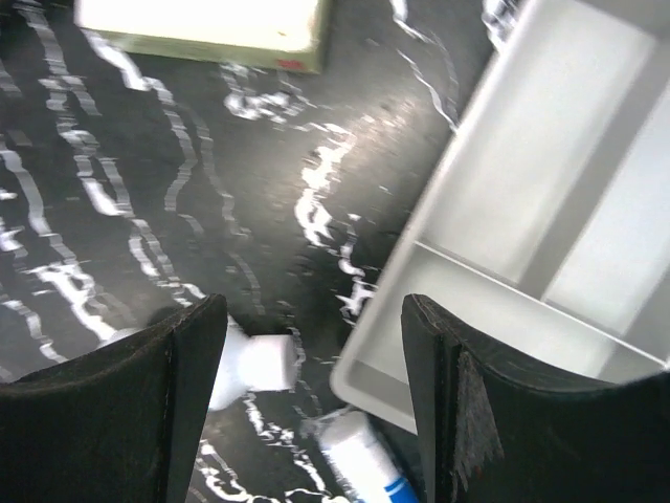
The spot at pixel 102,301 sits 25cm from the camera.
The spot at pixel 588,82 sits 20cm from the camera.
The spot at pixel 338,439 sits 22cm from the camera.
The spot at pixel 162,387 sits 9cm from the camera.
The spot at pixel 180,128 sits 23cm from the camera.
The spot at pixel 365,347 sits 24cm from the camera.
